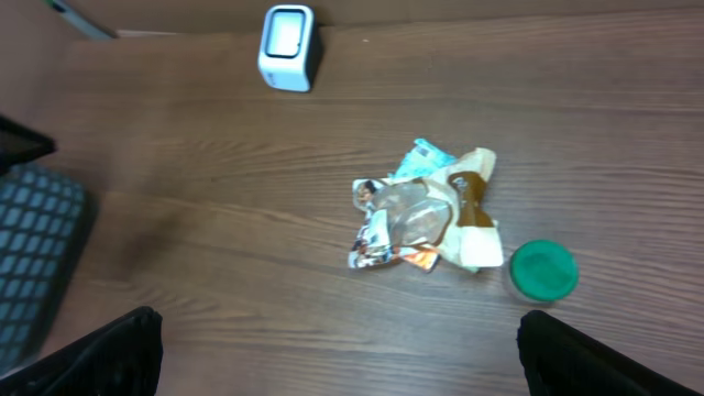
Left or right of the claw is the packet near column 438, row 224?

Right

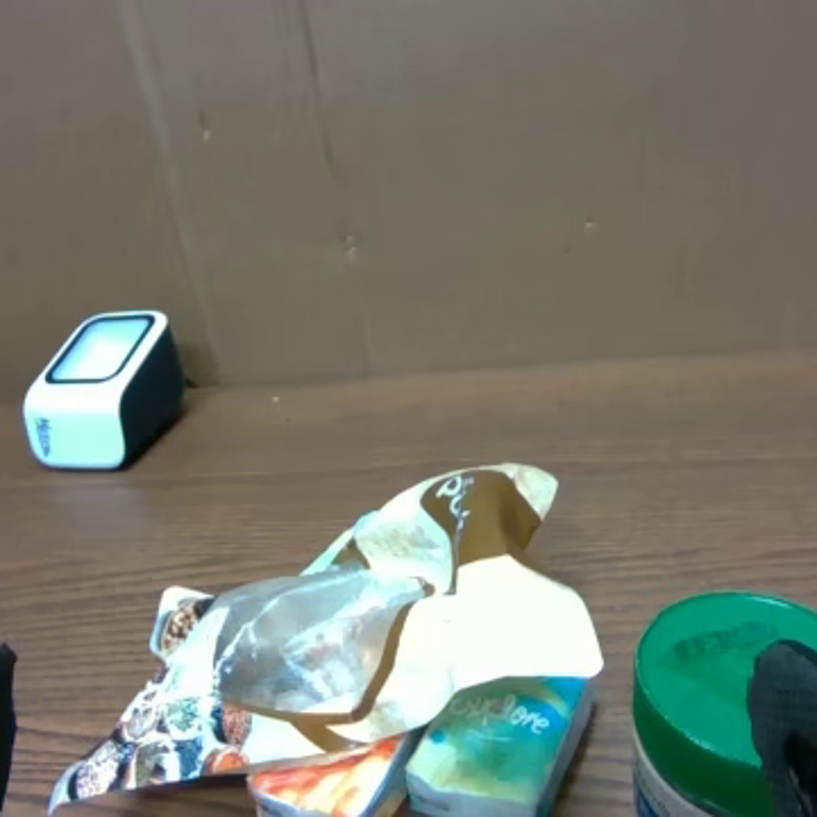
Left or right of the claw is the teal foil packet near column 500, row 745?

Right

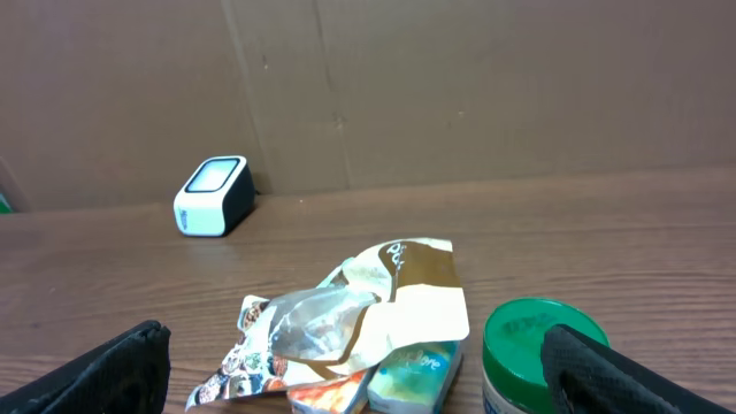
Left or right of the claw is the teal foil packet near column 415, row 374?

Right

